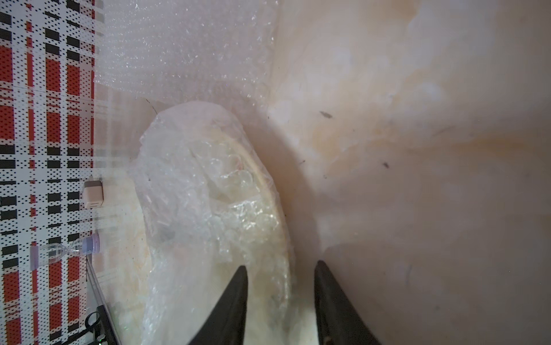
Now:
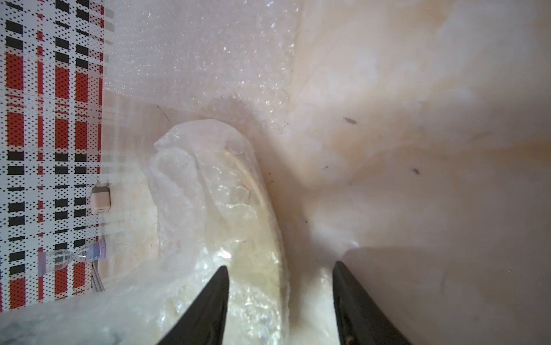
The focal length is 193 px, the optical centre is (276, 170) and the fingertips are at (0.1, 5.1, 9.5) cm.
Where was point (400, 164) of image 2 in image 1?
[371, 158]
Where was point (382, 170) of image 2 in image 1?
[355, 164]
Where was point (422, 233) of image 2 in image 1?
[391, 226]
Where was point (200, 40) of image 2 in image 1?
[184, 32]
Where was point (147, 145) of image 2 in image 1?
[137, 139]
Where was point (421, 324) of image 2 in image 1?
[389, 314]
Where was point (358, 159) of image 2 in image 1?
[332, 153]
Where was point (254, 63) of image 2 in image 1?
[237, 56]
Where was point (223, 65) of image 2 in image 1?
[207, 58]
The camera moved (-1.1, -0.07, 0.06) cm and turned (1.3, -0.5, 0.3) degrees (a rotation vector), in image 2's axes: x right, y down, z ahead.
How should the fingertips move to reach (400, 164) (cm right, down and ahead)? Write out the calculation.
In image 1: (371, 158)
Lens distortion: small
Corrected for the turn = (371, 158) rotated by (-1.3, 0.5, -0.3) degrees = (373, 162)
Parallax in x = 373 - 400 = -27 px
Pixels from centre = 373 - 276 = 97 px
Depth = (focal length * move right - pixels from centre * move ahead) / parallax = (193 * (-1.1) - 97 * 0.06) / (-27) = (-212.3 - 5.82) / (-27) = -218.12 / (-27) = 8.1 cm
Right of the camera = (x - centre x) * depth / focal length = (400 - 276) * 8.1 / 193 = 5.2 cm
Down from the camera = (y - centre y) * depth / focal length = (164 - 170) * 8.1 / 193 = -0.3 cm
Offset = (right, down, depth) - fingertips = (5.2, -0.3, 8.1) - (0.1, 5.1, 9.5) = (5.1, -5.4, -1.4) cm
If I closed now, would that point be between the fingertips? no
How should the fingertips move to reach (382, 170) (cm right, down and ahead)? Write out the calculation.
In image 1: (355, 164)
Lens distortion: small
Corrected for the turn = (355, 164) rotated by (-1.3, 0.5, -0.3) degrees = (357, 168)
Parallax in x = 357 - 382 = -25 px
Pixels from centre = 357 - 276 = 81 px
Depth = (focal length * move right - pixels from centre * move ahead) / parallax = (193 * (-1.1) - 81 * 0.06) / (-25) = (-212.3 - 4.86) / (-25) = -217.16 / (-25) = 8.7 cm
Right of the camera = (x - centre x) * depth / focal length = (382 - 276) * 8.7 / 193 = 4.8 cm
Down from the camera = (y - centre y) * depth / focal length = (170 - 170) * 8.7 / 193 = 0.0 cm
Offset = (right, down, depth) - fingertips = (4.8, 0.0, 8.7) - (0.1, 5.1, 9.5) = (4.7, -5.1, -0.8) cm
If I closed now, would that point be between the fingertips? no
